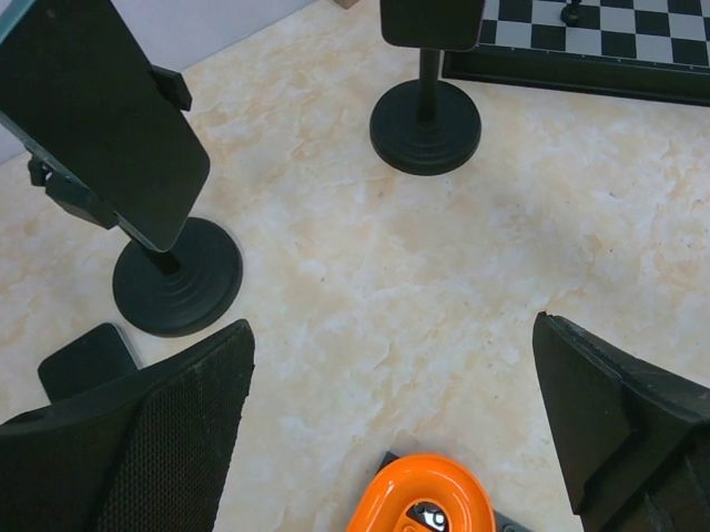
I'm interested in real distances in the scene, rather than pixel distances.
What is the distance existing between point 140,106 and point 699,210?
0.469 metres

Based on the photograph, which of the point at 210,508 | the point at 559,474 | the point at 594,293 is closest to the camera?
the point at 210,508

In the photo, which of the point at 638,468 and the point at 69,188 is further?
the point at 69,188

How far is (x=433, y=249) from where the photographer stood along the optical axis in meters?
0.436

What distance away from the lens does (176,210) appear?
0.986 feet

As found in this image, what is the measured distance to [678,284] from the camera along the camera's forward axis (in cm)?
39.9

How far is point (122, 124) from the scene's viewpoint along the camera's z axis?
0.242 m

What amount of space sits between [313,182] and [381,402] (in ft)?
0.725

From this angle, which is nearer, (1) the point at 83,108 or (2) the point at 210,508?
(2) the point at 210,508

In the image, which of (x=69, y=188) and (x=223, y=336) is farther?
(x=69, y=188)

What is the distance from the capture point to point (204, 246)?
1.446 feet

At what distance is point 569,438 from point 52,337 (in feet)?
1.481

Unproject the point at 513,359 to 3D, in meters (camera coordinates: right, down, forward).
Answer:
(0.132, 0.078, 0.389)

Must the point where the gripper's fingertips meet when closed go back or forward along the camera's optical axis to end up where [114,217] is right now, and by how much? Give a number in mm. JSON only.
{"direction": "forward", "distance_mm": 102}

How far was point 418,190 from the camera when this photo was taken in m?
0.462

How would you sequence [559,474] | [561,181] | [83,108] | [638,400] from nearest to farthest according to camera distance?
[638,400] → [83,108] → [559,474] → [561,181]

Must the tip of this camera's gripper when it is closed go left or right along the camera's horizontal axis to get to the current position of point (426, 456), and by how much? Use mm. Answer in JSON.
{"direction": "right", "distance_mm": 38}

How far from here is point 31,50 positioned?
0.189 meters

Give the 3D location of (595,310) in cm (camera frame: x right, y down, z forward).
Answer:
(20.9, 3.9, 39.7)

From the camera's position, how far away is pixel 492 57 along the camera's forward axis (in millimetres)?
478

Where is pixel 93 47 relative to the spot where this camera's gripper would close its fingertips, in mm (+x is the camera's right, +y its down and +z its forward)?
(-126, -113, 67)

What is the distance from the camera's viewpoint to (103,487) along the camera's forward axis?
73mm

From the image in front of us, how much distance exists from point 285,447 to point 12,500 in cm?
34.5

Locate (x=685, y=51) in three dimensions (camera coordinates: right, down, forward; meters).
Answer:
(0.334, -0.218, 0.452)

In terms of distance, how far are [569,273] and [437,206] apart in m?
0.135

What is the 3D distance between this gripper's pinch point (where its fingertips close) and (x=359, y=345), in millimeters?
264

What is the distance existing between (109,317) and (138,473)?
39.9 cm
